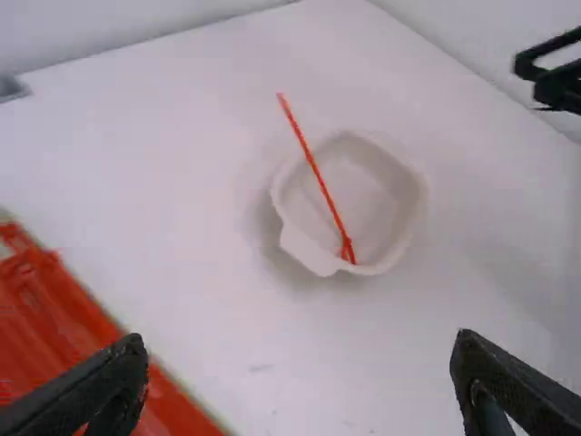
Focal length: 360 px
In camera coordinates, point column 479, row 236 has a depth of 46.8 centimetres.
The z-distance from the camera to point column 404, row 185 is 44.2 centimetres.
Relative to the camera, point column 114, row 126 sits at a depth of 36.7 centimetres.
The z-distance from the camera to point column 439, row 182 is 50.7 centimetres.
